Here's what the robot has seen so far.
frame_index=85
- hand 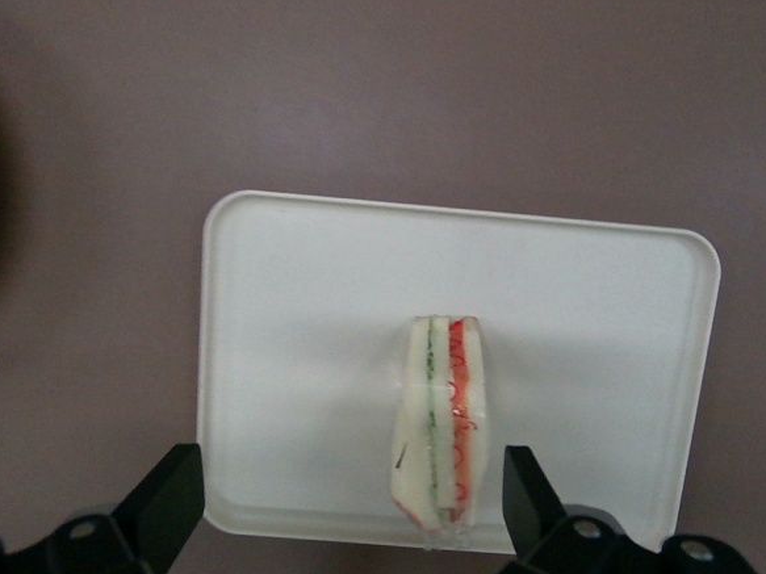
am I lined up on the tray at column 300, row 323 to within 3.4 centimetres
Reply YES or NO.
NO.

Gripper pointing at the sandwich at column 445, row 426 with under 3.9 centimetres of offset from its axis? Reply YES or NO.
NO.

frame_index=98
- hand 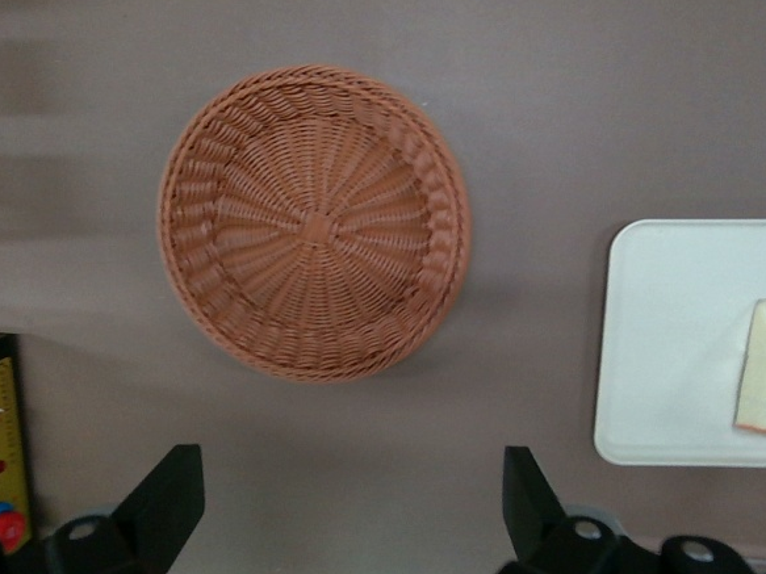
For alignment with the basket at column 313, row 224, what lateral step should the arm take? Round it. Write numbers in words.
Seven centimetres to the left.

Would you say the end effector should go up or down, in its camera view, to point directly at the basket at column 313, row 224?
Up.

